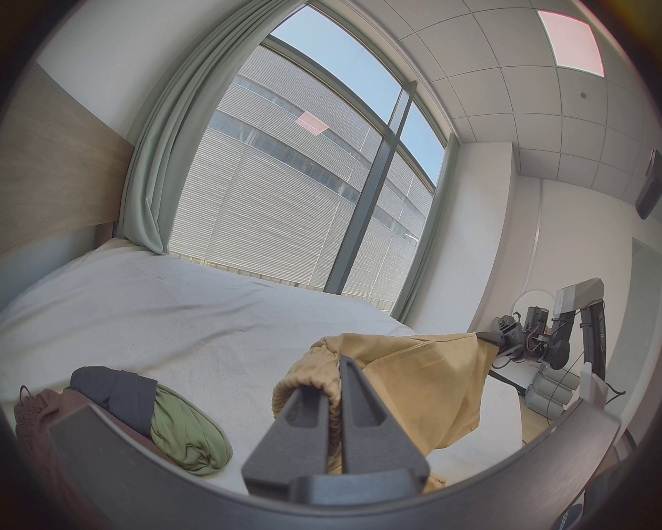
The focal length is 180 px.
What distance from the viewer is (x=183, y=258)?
873 mm

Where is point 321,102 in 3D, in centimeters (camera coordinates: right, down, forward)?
(-6.9, -129.4, 111.2)

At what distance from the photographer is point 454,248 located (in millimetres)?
1850

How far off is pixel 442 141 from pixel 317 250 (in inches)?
99.29

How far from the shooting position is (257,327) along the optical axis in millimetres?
563

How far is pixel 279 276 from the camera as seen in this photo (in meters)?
1.341

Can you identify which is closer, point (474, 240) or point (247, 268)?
point (247, 268)

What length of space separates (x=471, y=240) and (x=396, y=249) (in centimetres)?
91.8

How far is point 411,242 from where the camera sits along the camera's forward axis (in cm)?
204.1

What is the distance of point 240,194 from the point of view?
1.014 meters

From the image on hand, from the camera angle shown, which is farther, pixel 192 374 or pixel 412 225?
pixel 412 225

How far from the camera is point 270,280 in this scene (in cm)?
130.1

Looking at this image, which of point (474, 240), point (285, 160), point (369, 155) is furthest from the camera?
point (474, 240)

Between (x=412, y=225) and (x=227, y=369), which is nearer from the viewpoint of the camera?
(x=227, y=369)

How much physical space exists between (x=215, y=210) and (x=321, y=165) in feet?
2.747

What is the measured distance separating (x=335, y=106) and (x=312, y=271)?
4.669 ft

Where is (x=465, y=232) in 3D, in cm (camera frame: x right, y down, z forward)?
(159.7, -39.1, 178.7)

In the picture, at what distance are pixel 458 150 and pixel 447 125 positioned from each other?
39.9 centimetres

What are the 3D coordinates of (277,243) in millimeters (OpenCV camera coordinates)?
(-387, -162, 1257)

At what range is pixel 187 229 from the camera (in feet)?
2.862

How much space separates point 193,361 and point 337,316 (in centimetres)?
76.8

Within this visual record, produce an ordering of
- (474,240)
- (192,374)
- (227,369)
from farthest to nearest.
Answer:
(474,240), (227,369), (192,374)

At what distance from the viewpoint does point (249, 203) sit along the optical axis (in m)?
1.063
